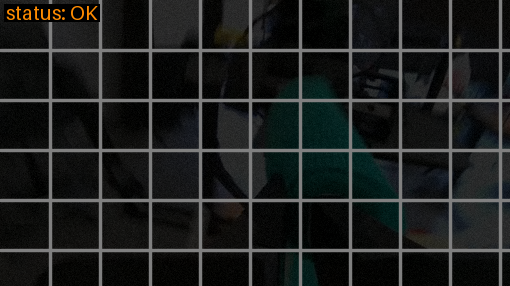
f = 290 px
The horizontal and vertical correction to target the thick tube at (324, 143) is 1 centimeter right and 2 centimeters up.
